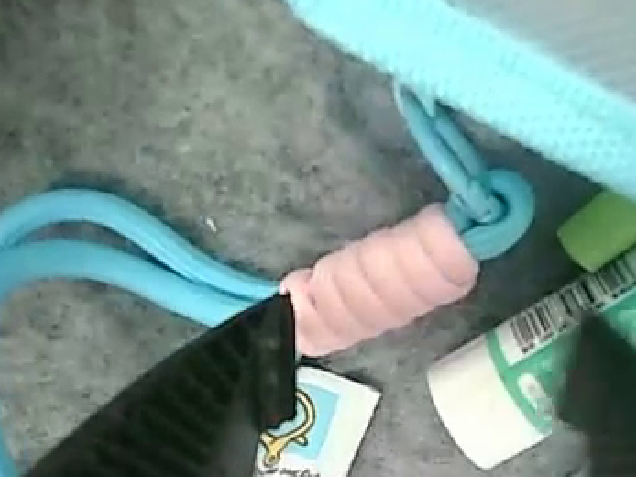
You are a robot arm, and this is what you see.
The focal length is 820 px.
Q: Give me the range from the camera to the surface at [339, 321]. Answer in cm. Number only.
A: 14.5
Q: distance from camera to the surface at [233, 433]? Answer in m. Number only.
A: 0.107
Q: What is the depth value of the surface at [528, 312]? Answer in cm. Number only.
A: 14.4
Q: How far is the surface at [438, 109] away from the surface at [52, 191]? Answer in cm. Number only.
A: 6.5
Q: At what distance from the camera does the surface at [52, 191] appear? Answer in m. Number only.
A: 0.140
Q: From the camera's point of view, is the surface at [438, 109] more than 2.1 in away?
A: Yep.
